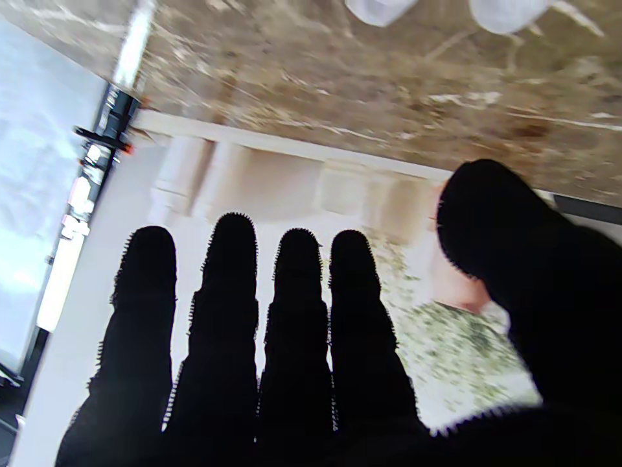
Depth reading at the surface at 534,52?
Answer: 18.6 centimetres
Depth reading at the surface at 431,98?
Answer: 26.7 centimetres
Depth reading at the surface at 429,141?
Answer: 35.2 centimetres
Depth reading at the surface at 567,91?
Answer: 21.1 centimetres
